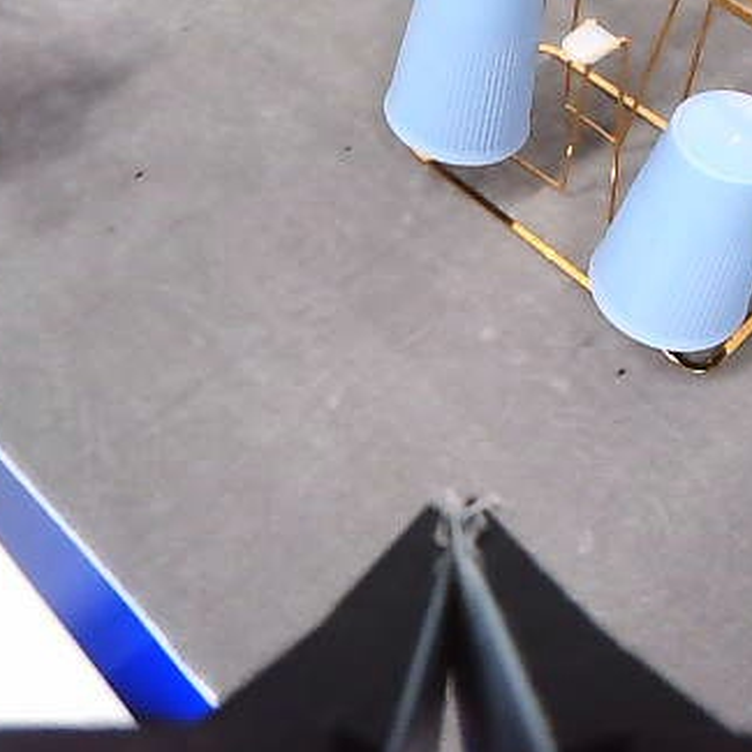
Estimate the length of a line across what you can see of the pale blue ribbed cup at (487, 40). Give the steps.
Real size: about 6.4 cm
Edge pixels: (405, 30), (536, 46)
Size in pixels = sqrt((536 - 405)^2 + (46 - 30)^2) = 132 px
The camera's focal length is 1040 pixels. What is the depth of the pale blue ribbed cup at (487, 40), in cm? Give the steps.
Depth = focal length * real size / size in pixels = 1040 * 6.4 / 132 = 50.4 cm
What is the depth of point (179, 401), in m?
0.523
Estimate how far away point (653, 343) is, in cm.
50.4
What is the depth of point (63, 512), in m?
0.489
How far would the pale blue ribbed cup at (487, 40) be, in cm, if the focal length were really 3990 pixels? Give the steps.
Depth = focal length * real size / size in pixels = 3990 * 6.4 / 132 = 193.5 cm
